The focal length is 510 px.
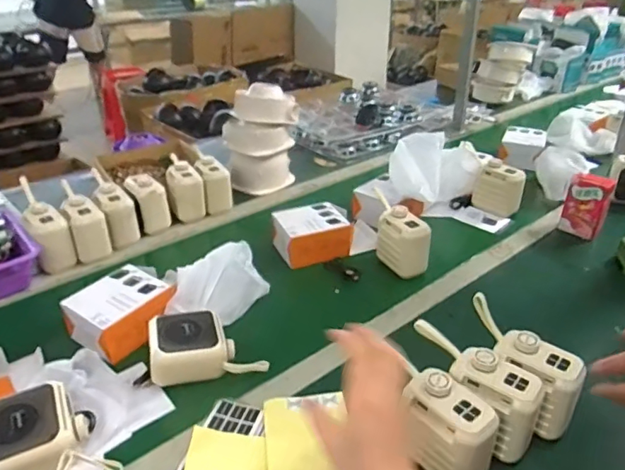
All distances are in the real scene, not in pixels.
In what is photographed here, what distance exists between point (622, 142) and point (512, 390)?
0.83 m

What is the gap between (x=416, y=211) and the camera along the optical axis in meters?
0.99

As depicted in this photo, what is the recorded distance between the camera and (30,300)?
80.1 centimetres

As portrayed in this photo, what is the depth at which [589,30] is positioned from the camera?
1.77 m

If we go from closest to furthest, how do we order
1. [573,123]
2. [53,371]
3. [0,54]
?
1. [53,371]
2. [573,123]
3. [0,54]

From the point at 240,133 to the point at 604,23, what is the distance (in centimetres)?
149.7

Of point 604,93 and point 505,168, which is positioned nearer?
point 505,168

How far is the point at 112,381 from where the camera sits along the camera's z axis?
63.0 centimetres

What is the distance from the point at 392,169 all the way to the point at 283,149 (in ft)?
0.81

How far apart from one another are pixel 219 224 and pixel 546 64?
138.7 centimetres

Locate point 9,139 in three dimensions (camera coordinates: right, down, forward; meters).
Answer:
(-1.357, -0.426, 2.264)

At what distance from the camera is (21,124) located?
2.23 m

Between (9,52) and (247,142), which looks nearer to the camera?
(247,142)

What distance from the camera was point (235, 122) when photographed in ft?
3.58

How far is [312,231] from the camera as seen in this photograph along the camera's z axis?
0.84 meters

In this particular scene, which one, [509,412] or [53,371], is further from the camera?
[53,371]

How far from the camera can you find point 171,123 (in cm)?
185.9

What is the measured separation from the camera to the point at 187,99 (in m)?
2.06

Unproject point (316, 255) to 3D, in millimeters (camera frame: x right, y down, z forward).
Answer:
(7, 35, 859)

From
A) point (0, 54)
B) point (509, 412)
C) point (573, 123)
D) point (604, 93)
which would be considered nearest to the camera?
point (509, 412)

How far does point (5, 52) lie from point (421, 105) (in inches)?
72.76

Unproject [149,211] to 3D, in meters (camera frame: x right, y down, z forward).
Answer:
(-0.298, -0.043, 0.926)

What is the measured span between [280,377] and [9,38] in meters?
2.30
